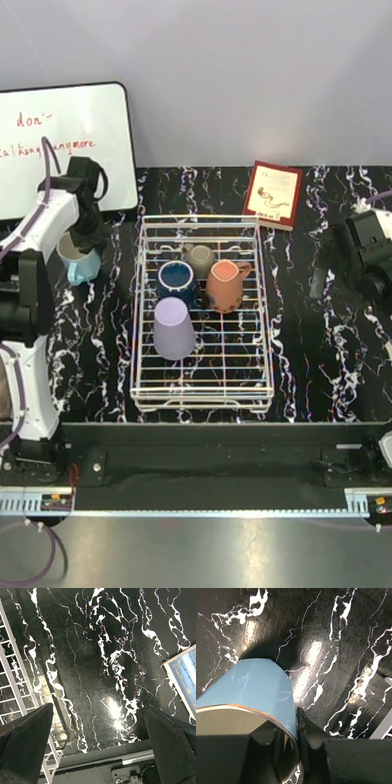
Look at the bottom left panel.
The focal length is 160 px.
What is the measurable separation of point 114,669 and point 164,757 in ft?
0.82

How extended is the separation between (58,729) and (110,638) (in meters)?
0.23

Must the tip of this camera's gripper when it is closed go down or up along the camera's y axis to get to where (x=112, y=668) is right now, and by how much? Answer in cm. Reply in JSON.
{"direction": "up", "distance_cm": 5.8}

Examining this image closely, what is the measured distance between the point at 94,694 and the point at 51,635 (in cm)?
15.3

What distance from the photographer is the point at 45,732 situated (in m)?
0.13

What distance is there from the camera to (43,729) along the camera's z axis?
0.412 ft

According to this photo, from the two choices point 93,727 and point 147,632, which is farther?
point 93,727

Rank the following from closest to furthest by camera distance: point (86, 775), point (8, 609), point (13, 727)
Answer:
1. point (13, 727)
2. point (8, 609)
3. point (86, 775)

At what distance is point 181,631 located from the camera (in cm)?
32.1

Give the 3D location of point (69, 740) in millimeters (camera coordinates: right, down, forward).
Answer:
(-67, 128, 377)

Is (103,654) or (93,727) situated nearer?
(103,654)

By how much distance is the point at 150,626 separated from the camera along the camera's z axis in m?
0.32

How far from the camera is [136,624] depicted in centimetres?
32.0

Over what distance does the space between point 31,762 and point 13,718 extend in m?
0.30

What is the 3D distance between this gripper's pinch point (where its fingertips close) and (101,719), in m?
0.22

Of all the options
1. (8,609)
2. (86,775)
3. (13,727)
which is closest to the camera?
(13,727)

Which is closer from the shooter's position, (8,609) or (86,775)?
(8,609)

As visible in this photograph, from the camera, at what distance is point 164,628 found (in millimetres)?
321

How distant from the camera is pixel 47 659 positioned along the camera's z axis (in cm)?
33.9

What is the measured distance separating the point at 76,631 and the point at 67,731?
0.735ft

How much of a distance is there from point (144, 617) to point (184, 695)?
179 mm

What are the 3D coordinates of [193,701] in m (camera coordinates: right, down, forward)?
(0.199, 0.032, 0.330)

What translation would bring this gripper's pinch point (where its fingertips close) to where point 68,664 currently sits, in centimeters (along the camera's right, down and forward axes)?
(-6.2, -6.7, 19.1)

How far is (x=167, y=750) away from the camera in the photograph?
0.10 m

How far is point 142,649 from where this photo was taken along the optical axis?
0.33 metres

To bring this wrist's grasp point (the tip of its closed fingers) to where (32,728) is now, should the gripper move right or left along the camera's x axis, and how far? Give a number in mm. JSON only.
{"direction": "left", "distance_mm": 43}

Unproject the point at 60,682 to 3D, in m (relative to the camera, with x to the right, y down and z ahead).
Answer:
(-0.082, -0.008, 0.349)
